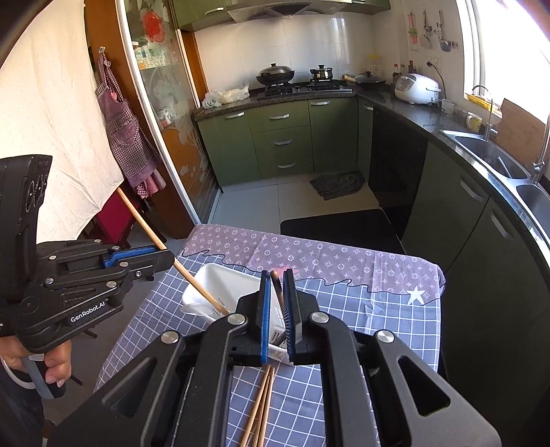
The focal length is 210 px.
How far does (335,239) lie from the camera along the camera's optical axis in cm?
134.5

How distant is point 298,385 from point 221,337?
281 millimetres

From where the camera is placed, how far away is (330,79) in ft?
4.645

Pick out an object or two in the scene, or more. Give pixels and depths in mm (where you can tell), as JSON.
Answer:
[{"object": "checked tablecloth", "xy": [343, 309], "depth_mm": 331}, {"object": "tray", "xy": [220, 275], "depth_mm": 249}, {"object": "dark chopstick", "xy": [276, 285]}, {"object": "black mat", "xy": [337, 226], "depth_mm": 1421}]

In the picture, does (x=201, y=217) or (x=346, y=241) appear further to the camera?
(x=201, y=217)

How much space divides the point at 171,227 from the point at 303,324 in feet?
5.458

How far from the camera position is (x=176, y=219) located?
144.4 cm

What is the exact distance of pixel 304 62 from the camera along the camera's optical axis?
4.961 feet

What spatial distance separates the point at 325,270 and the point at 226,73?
2.017 metres

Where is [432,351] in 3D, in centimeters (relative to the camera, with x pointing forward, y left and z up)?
(22.9, -26.4, -20.6)

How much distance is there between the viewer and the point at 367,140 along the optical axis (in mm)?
1370

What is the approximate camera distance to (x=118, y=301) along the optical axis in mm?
105

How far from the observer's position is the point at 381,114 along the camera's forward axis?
3.376ft

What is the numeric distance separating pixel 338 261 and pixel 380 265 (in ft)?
0.288

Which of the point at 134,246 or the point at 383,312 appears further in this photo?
the point at 134,246

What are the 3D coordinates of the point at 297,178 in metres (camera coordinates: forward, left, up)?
(1.881, -0.223, 0.438)

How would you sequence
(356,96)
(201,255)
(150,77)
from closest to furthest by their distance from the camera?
(201,255)
(150,77)
(356,96)

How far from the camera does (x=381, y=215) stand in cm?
140.4
